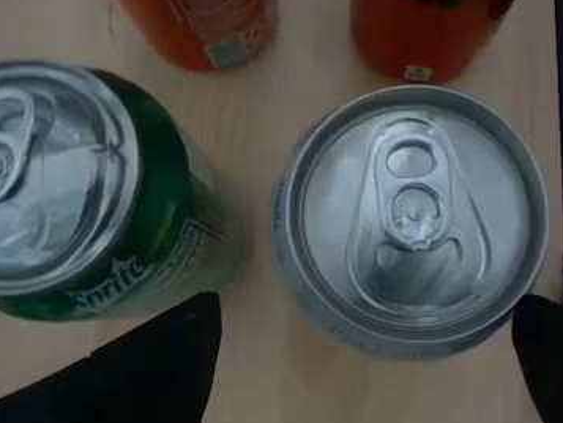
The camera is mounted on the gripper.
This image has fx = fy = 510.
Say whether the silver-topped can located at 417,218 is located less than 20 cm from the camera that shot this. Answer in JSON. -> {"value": true}
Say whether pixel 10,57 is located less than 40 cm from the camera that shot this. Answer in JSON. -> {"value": true}
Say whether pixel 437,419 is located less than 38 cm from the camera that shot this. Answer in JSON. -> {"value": true}
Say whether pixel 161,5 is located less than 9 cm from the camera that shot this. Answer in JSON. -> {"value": false}
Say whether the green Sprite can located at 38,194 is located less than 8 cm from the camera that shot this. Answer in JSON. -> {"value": false}
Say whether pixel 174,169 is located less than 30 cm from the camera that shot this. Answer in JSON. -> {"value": true}
